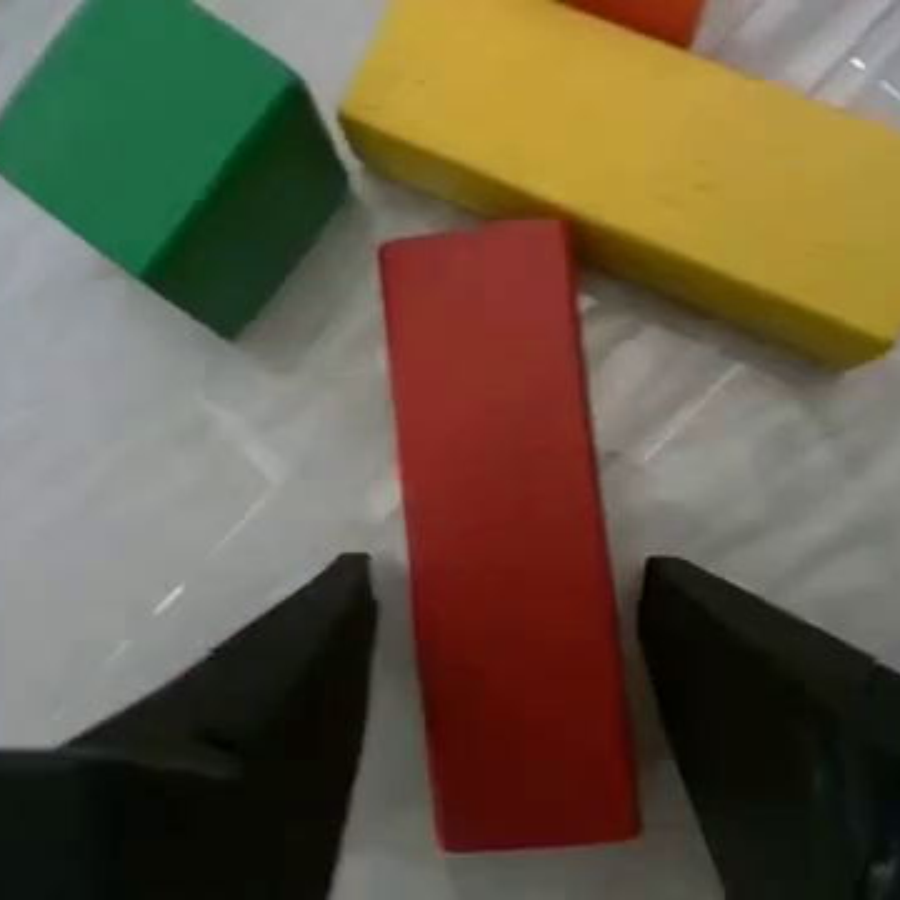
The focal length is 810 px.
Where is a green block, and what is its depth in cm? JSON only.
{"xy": [158, 151], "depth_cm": 8.8}
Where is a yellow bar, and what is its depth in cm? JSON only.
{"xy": [656, 163], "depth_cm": 9.4}
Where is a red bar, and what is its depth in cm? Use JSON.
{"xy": [508, 523], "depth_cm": 9.3}
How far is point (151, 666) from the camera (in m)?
0.115
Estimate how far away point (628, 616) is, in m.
0.106
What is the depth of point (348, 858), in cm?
10.9
